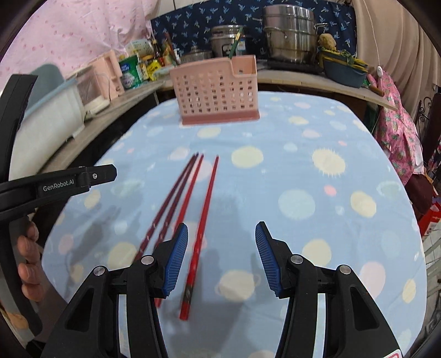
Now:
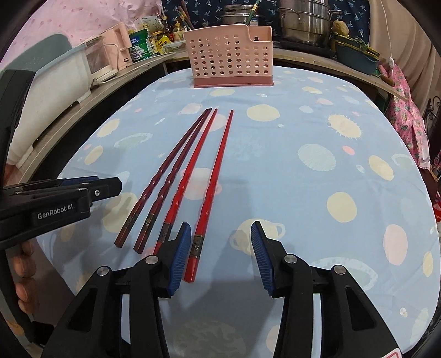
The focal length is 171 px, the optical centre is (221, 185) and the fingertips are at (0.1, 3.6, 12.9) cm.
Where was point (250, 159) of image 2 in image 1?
[233, 212]
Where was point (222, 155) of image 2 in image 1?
[208, 208]
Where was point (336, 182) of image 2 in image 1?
[314, 229]
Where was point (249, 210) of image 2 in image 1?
[230, 263]
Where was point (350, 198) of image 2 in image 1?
[326, 243]
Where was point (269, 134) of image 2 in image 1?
[252, 182]
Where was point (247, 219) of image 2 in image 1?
[229, 271]
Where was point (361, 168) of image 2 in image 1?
[341, 210]
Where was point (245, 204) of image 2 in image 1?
[227, 257]
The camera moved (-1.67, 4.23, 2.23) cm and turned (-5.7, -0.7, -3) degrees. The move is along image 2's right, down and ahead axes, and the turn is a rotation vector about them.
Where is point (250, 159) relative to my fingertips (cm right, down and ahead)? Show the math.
Same point in image 1: (233, 212)
Lens distortion: small
Corrected for the turn = (233, 212) rotated by (5.7, 0.7, 3) degrees = (234, 195)
Disparity in y = 195 − 159 = 36 px
Pixels from centre = 195 − 185 = 10 px
Depth = (focal length × move down − pixels from centre × move ahead) ÷ disparity = (171 × 4.23 − 10 × 2.23) ÷ 36 = (723.33 − 22.3) ÷ 36 = 701.03 ÷ 36 = 19.5 cm
Right of the camera = (x − centre x) × depth ÷ focal length = (250 − 221) × 19.5 ÷ 171 = 3.3 cm
Down from the camera = (y − centre y) × depth ÷ focal length = (159 − 185) × 19.5 ÷ 171 = -3.0 cm
Offset = (right, down, depth) − fingertips = (3.3, -3.0, 19.5) − (0.1, 3.6, 12.9) = (3.2, -6.6, 6.6) cm
If I closed now, would that point be between the fingertips? no
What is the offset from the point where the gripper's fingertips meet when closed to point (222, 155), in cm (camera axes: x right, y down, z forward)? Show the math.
Same point in image 1: (208, 208)
Lens distortion: small
Corrected for the turn = (208, 208) rotated by (5.7, 0.7, 3) degrees = (209, 190)
Disparity in y = 190 − 155 = 35 px
Pixels from centre = 190 − 185 = 5 px
Depth = (focal length × move down − pixels from centre × move ahead) ÷ disparity = (171 × 4.23 − 5 × 2.23) ÷ 35 = (723.33 − 11.15) ÷ 35 = 712.18 ÷ 35 = 20.3 cm
Right of the camera = (x − centre x) × depth ÷ focal length = (222 − 221) × 20.3 ÷ 171 = 0.1 cm
Down from the camera = (y − centre y) × depth ÷ focal length = (155 − 185) × 20.3 ÷ 171 = -3.6 cm
Offset = (right, down, depth) − fingertips = (0.1, -3.6, 20.3) − (0.1, 3.6, 12.9) = (0.0, -7.2, 7.4) cm
If I closed now, would that point be between the fingertips? no
